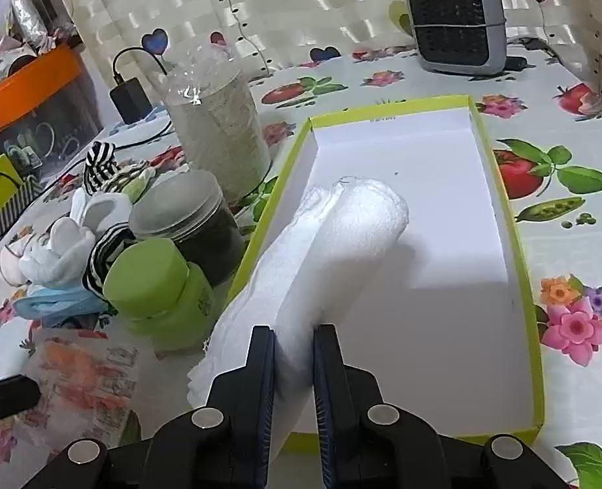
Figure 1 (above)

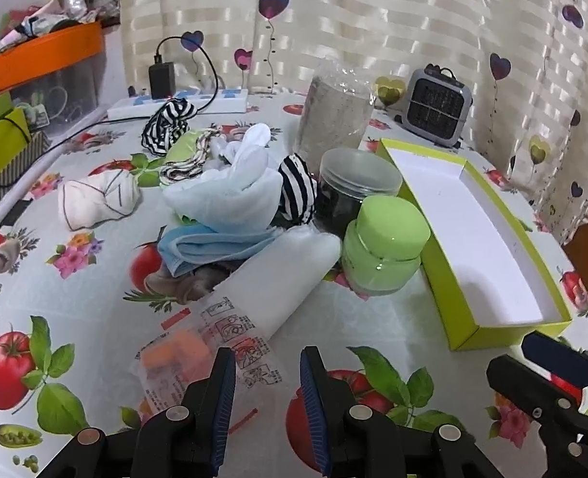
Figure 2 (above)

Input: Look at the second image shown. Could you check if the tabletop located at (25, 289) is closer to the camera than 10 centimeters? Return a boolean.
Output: False
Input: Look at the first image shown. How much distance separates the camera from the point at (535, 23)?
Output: About 46.2 centimeters
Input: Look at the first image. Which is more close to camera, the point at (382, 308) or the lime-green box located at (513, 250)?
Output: The lime-green box located at (513, 250)
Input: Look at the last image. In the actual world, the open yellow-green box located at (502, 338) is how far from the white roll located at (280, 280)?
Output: About 18.2 centimeters
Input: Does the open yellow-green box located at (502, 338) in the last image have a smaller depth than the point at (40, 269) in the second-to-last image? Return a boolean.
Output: True
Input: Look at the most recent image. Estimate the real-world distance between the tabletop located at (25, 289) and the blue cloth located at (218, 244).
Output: About 18.6 centimeters
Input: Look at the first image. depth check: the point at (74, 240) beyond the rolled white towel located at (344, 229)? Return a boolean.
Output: True
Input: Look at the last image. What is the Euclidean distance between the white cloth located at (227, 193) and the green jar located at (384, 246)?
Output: About 10.5 centimeters
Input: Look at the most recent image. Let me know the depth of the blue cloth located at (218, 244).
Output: About 19.2 centimeters
